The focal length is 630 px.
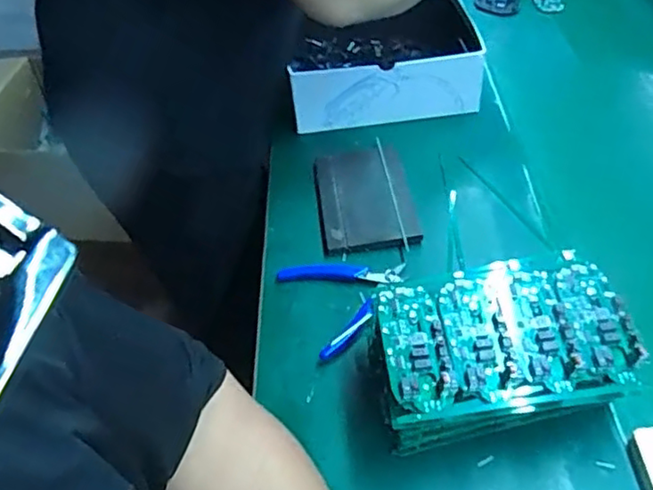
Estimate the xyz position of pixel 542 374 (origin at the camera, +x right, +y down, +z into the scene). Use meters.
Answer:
(0.156, 0.093, 0.450)

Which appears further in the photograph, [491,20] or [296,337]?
[491,20]

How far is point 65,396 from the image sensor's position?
0.285 metres

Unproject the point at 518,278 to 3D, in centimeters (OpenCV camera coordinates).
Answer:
(15.5, 2.7, 49.7)

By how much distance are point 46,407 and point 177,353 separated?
16.2 cm

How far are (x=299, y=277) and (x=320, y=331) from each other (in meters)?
0.065

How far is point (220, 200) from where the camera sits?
73.4cm

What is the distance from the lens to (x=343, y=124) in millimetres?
761

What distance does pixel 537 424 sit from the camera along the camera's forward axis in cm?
50.1

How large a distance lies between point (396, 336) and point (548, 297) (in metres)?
0.126

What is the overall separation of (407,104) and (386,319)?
0.359m

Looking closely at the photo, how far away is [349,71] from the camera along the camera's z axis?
711 millimetres

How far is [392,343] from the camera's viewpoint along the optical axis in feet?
1.538

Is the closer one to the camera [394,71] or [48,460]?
[48,460]

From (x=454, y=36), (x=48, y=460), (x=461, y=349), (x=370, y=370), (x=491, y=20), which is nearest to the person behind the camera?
(x=48, y=460)

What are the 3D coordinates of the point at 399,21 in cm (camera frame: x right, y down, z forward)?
(10.1, -30.8, 84.3)

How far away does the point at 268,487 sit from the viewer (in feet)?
1.386

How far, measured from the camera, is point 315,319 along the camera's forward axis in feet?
1.919

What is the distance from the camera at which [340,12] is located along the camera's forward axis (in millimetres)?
547

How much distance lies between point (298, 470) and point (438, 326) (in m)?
0.142

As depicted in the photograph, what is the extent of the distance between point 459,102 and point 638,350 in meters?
0.393

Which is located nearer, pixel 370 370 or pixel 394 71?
pixel 370 370

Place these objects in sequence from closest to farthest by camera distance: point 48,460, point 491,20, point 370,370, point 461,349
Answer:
point 48,460 → point 461,349 → point 370,370 → point 491,20
